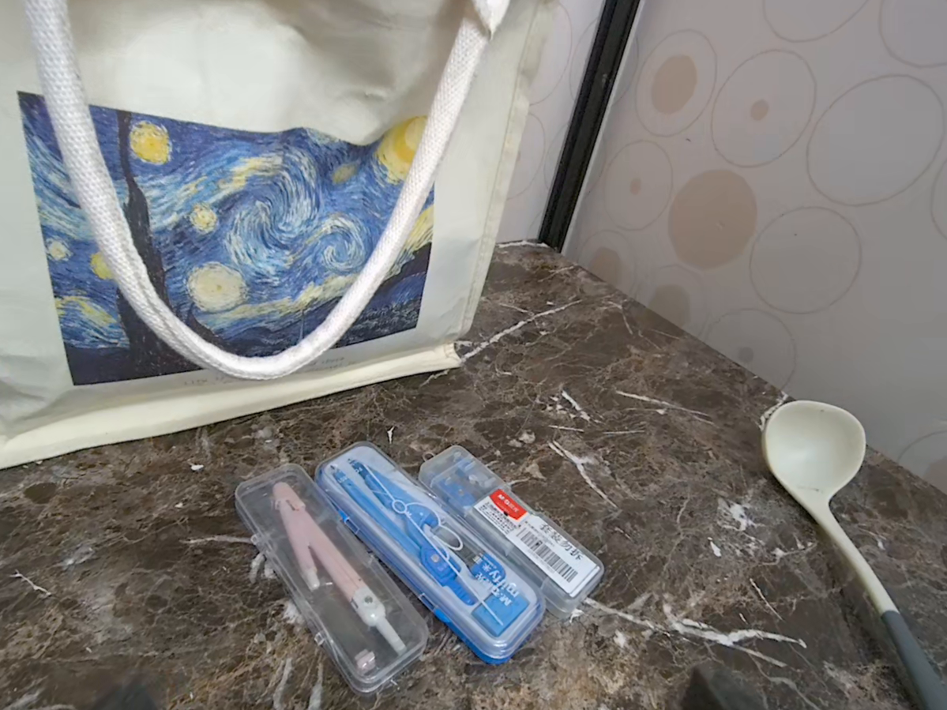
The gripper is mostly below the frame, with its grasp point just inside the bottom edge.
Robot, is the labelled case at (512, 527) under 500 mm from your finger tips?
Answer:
Yes
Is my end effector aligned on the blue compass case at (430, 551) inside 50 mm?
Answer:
No
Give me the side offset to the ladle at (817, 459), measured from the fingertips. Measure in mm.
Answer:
Right 314 mm
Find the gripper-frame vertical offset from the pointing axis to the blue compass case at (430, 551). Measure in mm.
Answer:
Down 121 mm
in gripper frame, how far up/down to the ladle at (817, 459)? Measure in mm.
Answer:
Down 135 mm
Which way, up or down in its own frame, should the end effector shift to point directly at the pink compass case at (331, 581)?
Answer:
Down
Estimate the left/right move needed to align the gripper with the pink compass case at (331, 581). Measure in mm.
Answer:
Left 46 mm
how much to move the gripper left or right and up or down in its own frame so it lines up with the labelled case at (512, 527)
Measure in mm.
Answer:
Right 58 mm, then down 121 mm
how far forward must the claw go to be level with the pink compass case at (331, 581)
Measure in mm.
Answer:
149 mm
